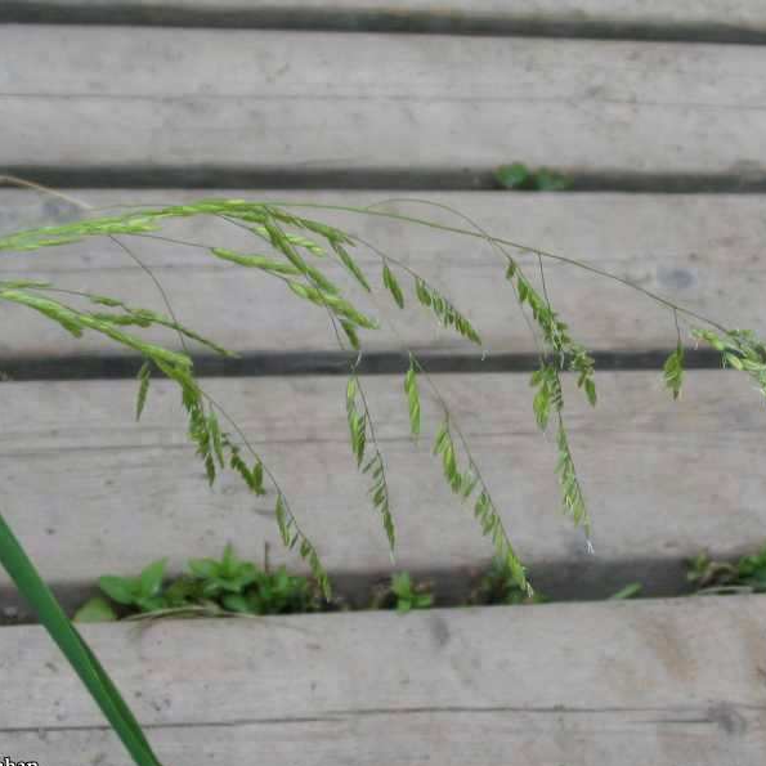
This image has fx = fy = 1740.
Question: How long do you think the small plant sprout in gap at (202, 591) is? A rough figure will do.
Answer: Best guess, 111 millimeters.

